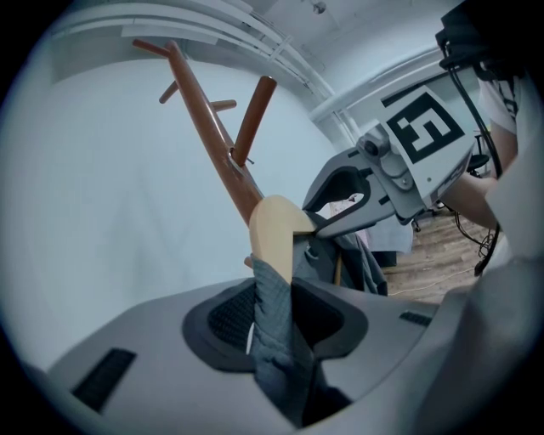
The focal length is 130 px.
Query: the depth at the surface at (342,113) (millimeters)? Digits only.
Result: 1407
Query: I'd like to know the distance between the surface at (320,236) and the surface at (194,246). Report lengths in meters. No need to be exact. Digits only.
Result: 0.41
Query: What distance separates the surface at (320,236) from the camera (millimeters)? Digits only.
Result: 136
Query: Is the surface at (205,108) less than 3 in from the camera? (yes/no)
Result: no
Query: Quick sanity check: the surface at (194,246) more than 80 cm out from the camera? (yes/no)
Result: no
